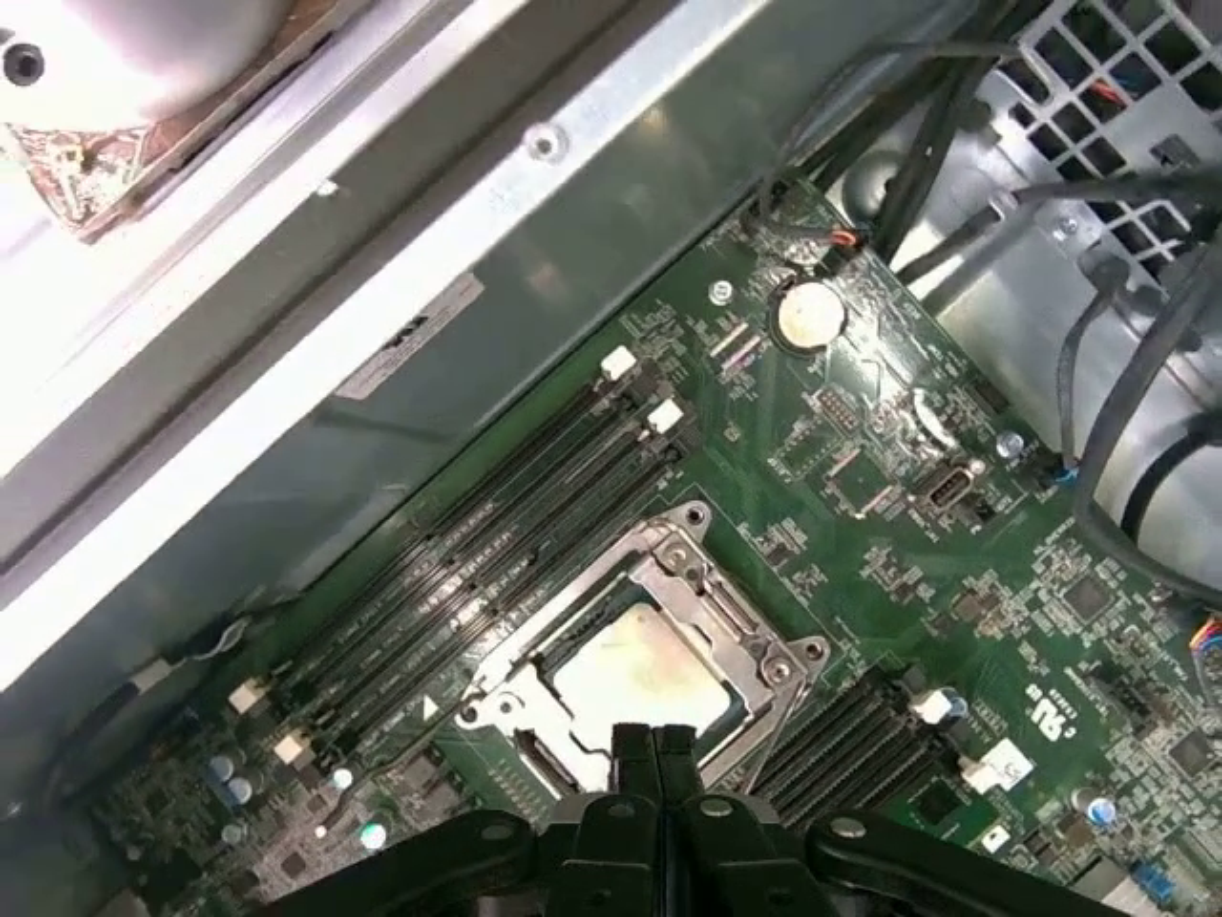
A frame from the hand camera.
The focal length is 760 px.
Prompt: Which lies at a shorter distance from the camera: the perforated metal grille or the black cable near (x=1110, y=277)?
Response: the perforated metal grille

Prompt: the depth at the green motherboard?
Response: around 0.234 meters

